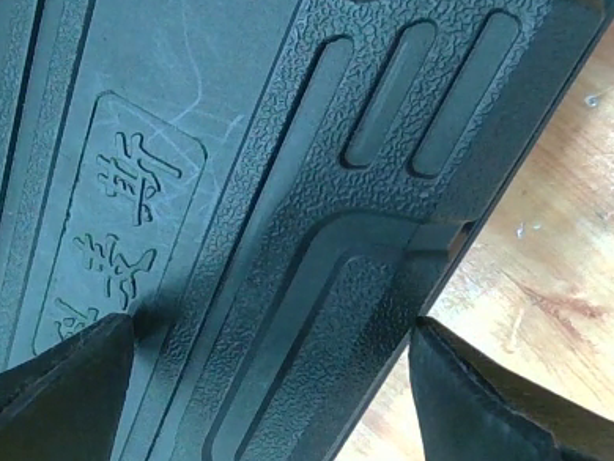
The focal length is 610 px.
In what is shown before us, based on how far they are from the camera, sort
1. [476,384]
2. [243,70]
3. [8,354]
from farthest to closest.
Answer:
[8,354]
[243,70]
[476,384]

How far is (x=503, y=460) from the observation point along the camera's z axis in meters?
0.083

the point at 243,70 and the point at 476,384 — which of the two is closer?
the point at 476,384

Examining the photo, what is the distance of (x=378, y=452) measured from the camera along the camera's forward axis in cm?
22.2

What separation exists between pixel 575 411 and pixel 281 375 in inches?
2.60

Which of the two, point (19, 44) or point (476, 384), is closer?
point (476, 384)

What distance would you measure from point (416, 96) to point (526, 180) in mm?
78

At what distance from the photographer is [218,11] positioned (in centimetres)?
11.8

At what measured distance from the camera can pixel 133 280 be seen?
0.145 meters

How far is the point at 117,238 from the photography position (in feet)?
0.469

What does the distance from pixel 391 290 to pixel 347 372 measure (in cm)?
2.2

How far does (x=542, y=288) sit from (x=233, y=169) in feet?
0.350

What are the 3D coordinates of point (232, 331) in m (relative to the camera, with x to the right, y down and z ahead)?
(-0.017, 0.023, 0.138)

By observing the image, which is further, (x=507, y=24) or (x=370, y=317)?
(x=370, y=317)

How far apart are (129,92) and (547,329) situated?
13.8 centimetres

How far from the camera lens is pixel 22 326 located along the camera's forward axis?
162mm

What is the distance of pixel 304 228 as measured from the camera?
12.5cm

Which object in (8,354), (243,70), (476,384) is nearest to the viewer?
(476,384)

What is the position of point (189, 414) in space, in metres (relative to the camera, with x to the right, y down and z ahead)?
(-0.029, 0.046, 0.151)

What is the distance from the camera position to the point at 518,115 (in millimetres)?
109

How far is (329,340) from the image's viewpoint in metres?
0.130

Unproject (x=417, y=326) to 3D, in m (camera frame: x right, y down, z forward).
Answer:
(0.024, 0.021, 0.134)
